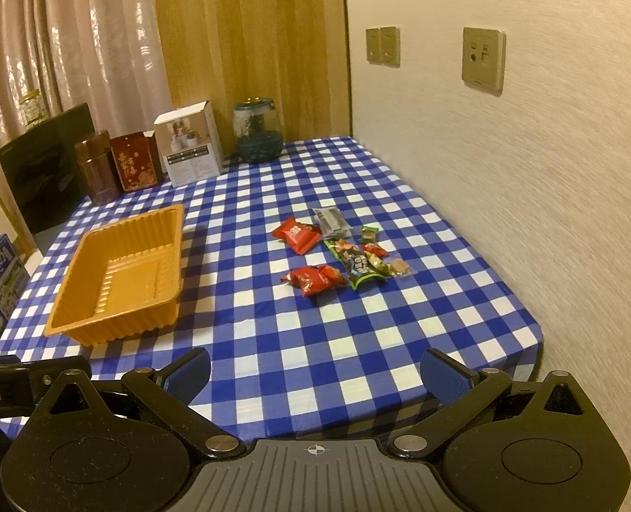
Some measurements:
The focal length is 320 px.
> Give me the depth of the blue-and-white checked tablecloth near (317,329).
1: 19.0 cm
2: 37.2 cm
2
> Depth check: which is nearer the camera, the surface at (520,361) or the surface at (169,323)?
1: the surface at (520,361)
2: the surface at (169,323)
1
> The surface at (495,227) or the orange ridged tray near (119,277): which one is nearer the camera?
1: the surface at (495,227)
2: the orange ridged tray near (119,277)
1
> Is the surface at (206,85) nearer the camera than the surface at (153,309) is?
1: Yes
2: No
2
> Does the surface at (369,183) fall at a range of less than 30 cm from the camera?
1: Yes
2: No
2
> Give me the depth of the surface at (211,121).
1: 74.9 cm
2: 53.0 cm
1
